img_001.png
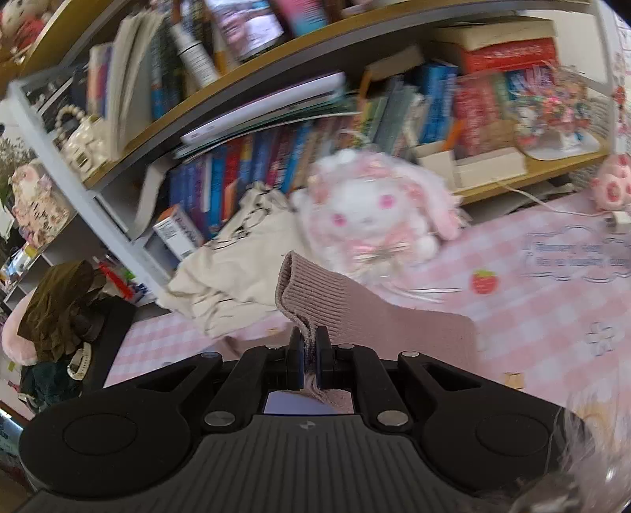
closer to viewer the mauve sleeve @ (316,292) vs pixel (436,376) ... pixel (436,376)
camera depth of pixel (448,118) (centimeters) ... 37
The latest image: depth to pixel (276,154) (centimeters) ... 44
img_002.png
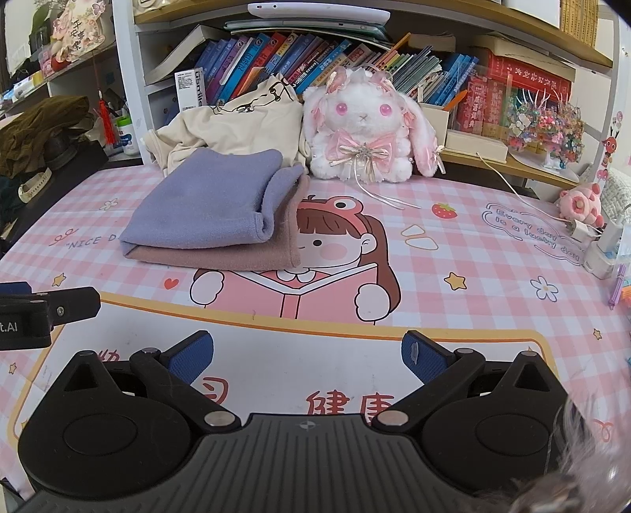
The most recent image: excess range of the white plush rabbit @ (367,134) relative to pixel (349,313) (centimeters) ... 12
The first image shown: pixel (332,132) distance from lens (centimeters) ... 42
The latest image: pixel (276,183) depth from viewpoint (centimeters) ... 33
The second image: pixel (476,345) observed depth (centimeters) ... 22
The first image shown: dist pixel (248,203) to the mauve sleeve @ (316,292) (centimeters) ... 36
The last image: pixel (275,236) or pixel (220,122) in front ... pixel (275,236)
